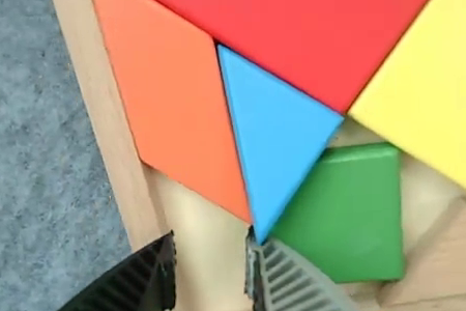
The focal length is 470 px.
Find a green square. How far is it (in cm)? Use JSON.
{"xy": [341, 221], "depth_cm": 11.8}
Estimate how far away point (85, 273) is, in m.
0.145
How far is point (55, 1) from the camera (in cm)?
11.3
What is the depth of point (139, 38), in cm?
11.1
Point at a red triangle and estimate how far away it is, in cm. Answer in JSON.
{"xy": [316, 5], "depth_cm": 10.2}
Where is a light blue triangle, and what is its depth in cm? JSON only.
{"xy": [283, 128], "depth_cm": 10.9}
